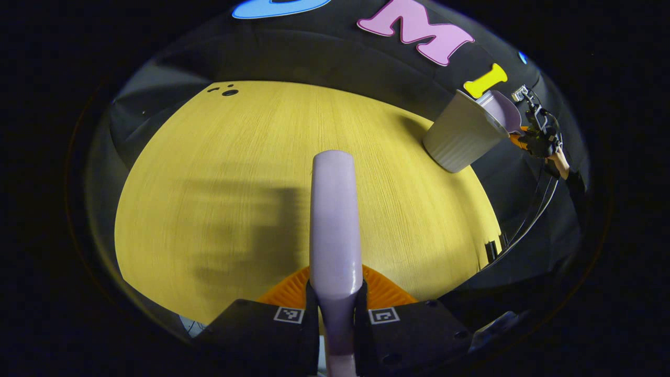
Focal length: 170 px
farthest of the spot at (343, 129) and the spot at (370, 239) = the spot at (343, 129)
further back: the yellow wooden table at (209, 173) or the bin at (462, 139) = the bin
closest between the spot at (446, 269) and the small broom at (335, 220) = the small broom at (335, 220)
the bin at (462, 139) → the yellow wooden table at (209, 173) length = 62.1 centimeters
depth at the spot at (430, 225) = 32.1 centimeters
